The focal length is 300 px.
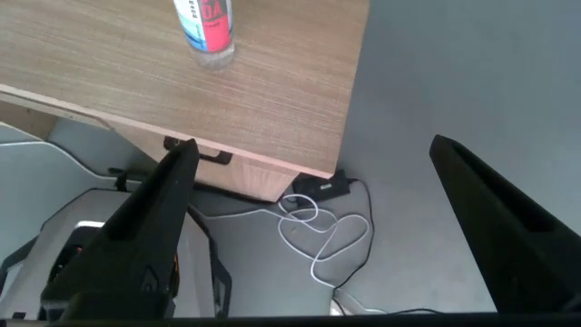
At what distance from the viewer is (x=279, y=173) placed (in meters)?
0.550

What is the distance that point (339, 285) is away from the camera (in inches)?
43.26

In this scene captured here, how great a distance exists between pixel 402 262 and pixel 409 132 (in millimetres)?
541

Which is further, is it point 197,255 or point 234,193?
point 234,193

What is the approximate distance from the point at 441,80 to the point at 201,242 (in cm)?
124.9

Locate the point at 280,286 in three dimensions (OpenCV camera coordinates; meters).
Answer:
(-0.033, 0.449, 1.075)

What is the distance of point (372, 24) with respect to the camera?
1.387m

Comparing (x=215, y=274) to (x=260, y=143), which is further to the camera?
(x=215, y=274)

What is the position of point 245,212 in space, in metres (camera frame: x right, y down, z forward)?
(-0.167, 0.185, 1.118)

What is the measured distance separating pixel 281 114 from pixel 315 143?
0.060 m

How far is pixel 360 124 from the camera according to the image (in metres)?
1.254

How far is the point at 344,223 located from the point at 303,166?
2.666ft

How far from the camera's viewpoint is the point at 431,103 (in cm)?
133.1

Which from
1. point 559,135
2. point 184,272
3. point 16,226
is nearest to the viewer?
point 184,272

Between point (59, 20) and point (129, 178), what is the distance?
0.744m

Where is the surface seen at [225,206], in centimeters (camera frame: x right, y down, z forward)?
(-24.1, 16.3, 111.2)

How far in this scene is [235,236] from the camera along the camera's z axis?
1094 mm

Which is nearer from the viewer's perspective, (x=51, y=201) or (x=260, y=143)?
(x=260, y=143)

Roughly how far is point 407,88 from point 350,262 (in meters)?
0.800

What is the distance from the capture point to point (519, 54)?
4.897 ft

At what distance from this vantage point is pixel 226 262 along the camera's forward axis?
1.072 metres

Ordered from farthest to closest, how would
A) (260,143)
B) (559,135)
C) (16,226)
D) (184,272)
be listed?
(559,135) > (16,226) > (184,272) > (260,143)

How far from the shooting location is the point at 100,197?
845 mm
